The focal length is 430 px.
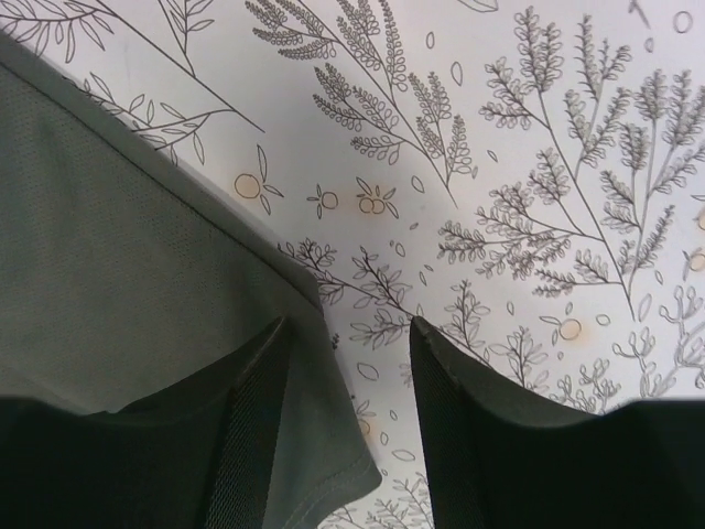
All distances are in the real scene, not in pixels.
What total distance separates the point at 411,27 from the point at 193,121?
74 millimetres

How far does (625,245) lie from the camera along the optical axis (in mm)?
161

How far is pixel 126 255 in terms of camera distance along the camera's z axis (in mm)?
146

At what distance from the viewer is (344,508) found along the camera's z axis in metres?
0.192

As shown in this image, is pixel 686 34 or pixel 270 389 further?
pixel 686 34

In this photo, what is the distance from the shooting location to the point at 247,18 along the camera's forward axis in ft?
0.419

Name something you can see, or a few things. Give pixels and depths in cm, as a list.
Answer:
- shirt (110,274): 14.7 cm

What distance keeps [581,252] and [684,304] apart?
0.174 ft

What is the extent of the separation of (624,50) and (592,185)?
0.044 meters

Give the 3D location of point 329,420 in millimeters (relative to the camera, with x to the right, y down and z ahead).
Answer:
(-9, 60, 172)

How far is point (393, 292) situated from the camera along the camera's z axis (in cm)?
16.0

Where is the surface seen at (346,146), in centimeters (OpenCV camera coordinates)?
(-0.2, -4.0, 14.2)

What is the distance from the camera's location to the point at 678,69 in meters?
0.142

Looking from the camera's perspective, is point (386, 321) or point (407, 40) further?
point (386, 321)

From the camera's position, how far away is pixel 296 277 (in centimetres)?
15.5

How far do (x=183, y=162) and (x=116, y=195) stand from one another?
2.4 centimetres

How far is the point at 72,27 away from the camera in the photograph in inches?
4.91

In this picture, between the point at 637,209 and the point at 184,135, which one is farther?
the point at 637,209
